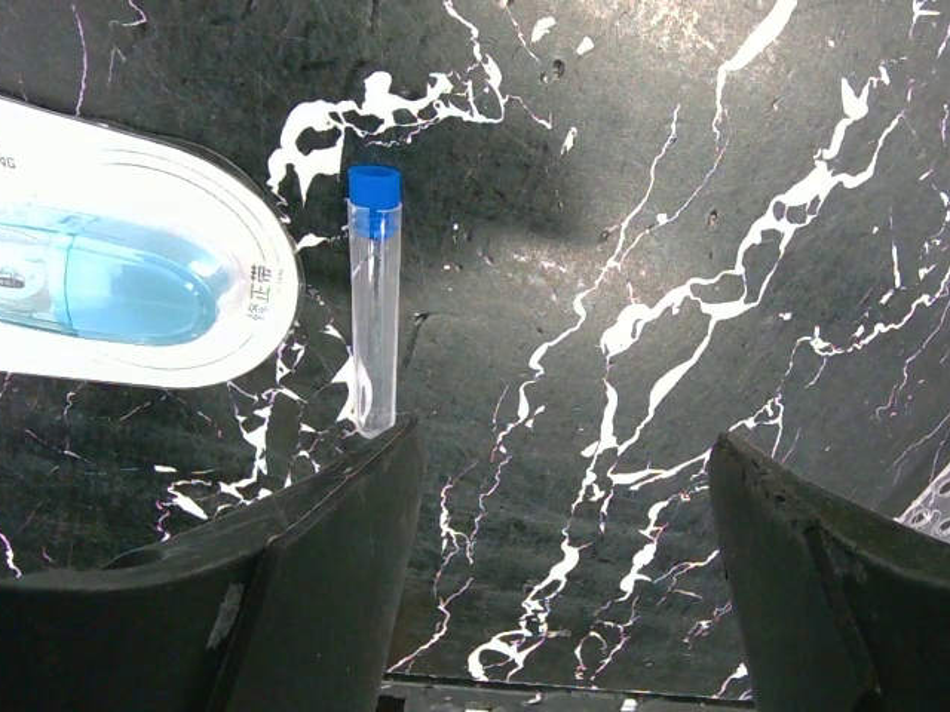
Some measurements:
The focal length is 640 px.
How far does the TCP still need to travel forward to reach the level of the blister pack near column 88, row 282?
2.7 cm
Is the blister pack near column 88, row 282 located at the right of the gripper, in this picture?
No
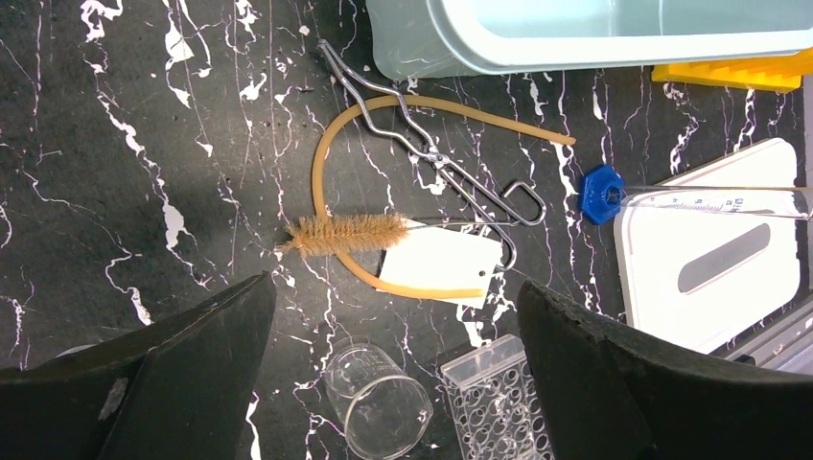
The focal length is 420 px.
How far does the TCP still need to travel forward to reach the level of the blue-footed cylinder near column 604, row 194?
19.5 cm
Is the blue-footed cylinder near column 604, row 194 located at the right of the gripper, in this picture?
Yes
